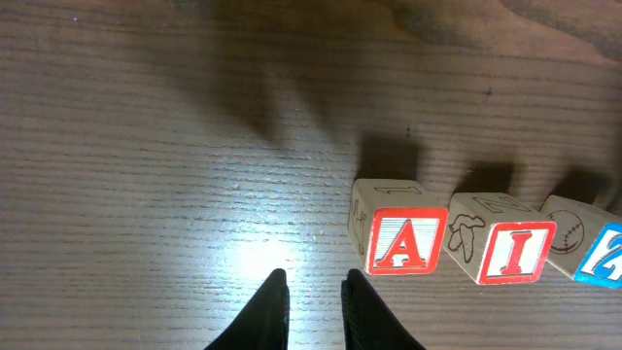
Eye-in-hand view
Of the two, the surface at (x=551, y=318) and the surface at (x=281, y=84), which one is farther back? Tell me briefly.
Probably the surface at (x=551, y=318).

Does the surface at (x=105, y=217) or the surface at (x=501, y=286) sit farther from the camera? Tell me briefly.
the surface at (x=501, y=286)

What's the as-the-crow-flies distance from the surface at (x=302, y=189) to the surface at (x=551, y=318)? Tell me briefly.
Estimated: 17.8 centimeters.

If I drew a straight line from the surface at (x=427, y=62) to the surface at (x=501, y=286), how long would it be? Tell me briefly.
Straight line: 13.2 centimeters.

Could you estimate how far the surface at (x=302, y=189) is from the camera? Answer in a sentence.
It's about 13.8 centimeters away.

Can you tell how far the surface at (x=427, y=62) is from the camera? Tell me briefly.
Roughly 12.7 centimeters from the viewpoint.

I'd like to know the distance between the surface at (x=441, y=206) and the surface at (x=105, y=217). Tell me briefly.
About 13.5 centimeters, straight-line.

